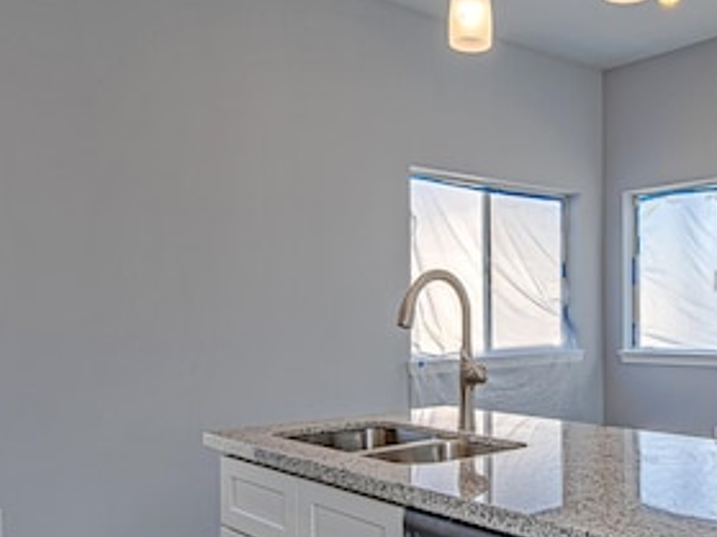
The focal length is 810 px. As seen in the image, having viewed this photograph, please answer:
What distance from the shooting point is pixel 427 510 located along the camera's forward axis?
4.62ft

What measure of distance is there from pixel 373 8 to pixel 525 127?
130cm

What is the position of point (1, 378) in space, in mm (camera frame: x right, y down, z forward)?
(-1372, 455, 3568)

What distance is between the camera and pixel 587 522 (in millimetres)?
1129

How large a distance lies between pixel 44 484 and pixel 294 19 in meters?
2.49

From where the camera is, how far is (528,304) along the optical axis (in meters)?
5.45

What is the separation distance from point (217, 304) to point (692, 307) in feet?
10.3

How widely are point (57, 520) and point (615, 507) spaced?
3.00 m

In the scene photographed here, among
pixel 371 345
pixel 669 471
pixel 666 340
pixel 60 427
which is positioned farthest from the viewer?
pixel 666 340

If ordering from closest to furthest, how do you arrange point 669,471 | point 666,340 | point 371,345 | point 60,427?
point 669,471, point 60,427, point 371,345, point 666,340

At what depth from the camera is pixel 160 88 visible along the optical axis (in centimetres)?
400

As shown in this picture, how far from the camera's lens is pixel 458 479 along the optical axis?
4.88ft

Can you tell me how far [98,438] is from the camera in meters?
3.75

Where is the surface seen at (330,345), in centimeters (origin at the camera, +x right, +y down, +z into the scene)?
(-12, 42, 440)

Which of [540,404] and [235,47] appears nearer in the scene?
[235,47]

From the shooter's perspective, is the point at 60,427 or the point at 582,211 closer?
the point at 60,427

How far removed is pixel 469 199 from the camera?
5.19m

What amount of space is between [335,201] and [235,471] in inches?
101

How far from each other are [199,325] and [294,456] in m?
2.30

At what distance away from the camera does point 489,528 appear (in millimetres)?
1264

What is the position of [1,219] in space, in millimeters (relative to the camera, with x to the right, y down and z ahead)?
(-1368, -179, 3609)

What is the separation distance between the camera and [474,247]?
519 centimetres
